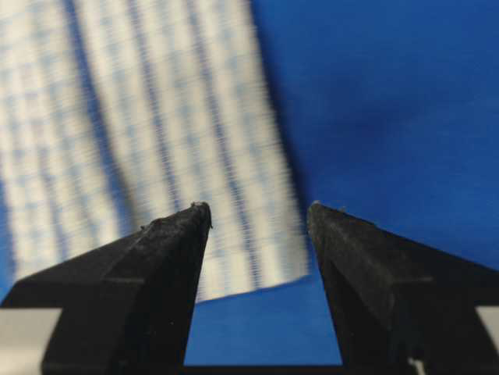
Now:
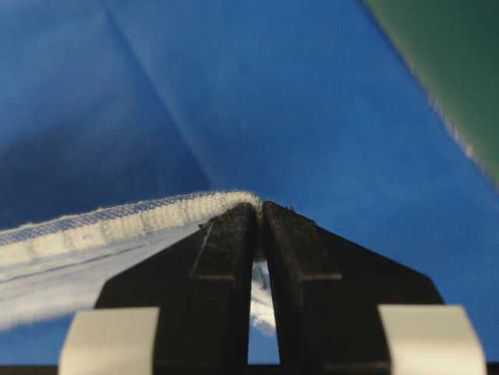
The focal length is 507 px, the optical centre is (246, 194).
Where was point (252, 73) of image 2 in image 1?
out of view
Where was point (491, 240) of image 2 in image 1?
out of view
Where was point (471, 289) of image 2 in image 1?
out of view
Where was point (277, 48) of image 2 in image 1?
out of view
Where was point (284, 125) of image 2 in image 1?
out of view
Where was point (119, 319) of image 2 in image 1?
on the gripper
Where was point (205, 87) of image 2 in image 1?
out of view
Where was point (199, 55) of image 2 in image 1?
out of view
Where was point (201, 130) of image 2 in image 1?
out of view
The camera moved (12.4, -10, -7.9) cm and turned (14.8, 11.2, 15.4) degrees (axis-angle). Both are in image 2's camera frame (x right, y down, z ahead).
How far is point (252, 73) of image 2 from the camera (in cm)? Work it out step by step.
In image 1: out of view, so can't triangulate
Estimated depth ≈ 37.3 cm
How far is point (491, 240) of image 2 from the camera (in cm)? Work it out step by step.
In image 1: out of view, so can't triangulate
Estimated depth ≈ 33.7 cm
